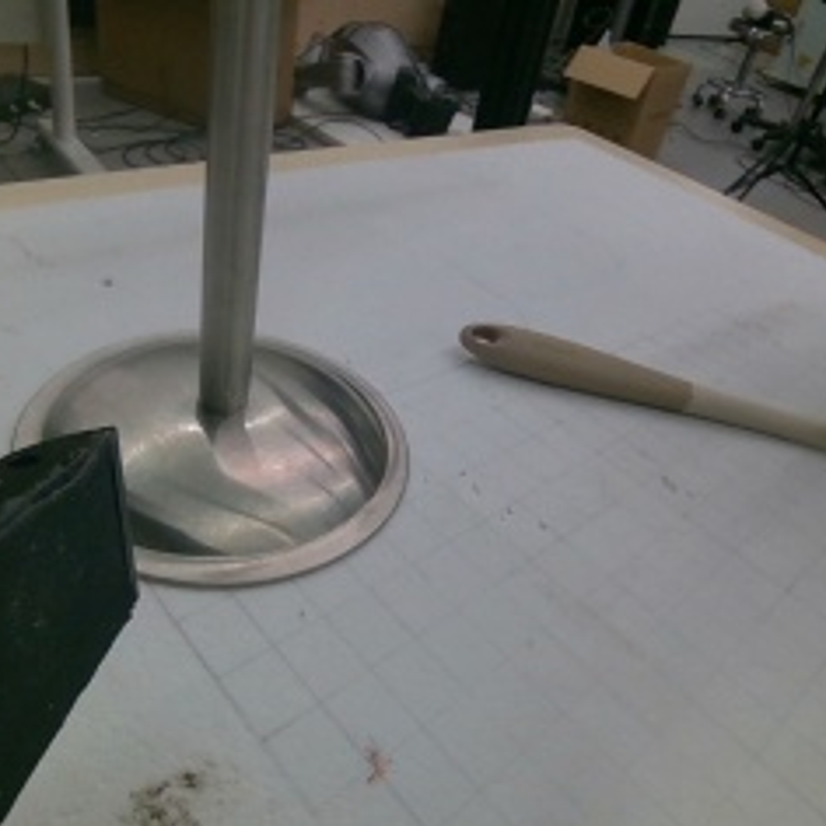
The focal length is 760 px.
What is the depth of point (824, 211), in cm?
286.3
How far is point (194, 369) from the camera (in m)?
0.326
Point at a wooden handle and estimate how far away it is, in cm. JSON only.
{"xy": [516, 351], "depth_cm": 37.3}
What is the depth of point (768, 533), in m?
0.327
